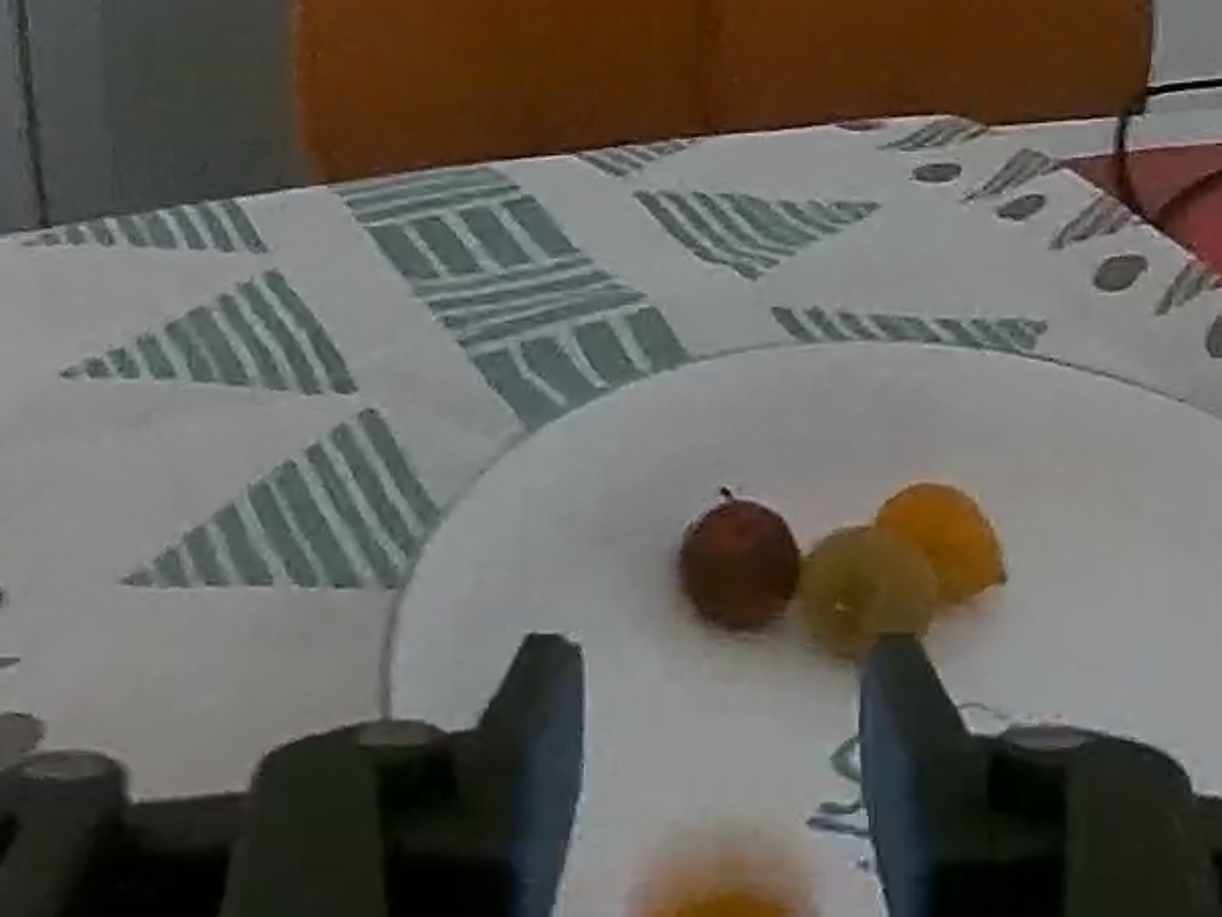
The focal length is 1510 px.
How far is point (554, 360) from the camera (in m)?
0.392
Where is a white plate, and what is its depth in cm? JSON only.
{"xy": [1212, 602], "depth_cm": 30.6}
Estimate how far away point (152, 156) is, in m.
1.638
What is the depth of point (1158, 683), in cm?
29.6
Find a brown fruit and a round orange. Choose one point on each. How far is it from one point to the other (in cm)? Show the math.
Brown fruit: at (742, 566), depth ≈ 30.0 cm
Round orange: at (954, 538), depth ≈ 30.8 cm
Difference in the image plane ≈ 4.4 cm
Depth difference = 30.8 − 30.0 = 0.8 cm
Distance = √(difference in the image plane² + depth difference²) = √(4.4² + 0.8²) = 4.5 cm
